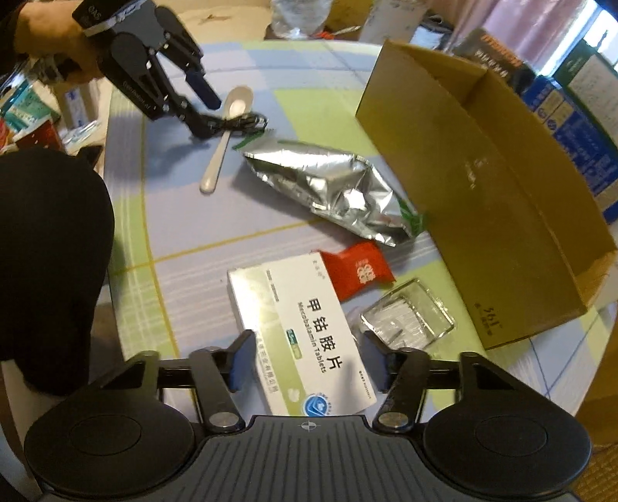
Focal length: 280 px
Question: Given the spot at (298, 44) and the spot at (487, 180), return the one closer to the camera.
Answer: spot at (487, 180)

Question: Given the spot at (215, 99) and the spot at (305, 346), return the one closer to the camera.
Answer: spot at (305, 346)

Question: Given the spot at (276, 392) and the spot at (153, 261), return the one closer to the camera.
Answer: spot at (276, 392)

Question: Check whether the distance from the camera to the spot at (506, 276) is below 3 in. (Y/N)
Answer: N

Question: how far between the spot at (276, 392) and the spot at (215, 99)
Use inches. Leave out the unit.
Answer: 11.6

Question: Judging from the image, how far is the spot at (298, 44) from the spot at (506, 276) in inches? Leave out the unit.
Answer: 20.1

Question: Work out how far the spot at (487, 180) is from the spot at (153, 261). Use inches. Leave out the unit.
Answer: 11.0

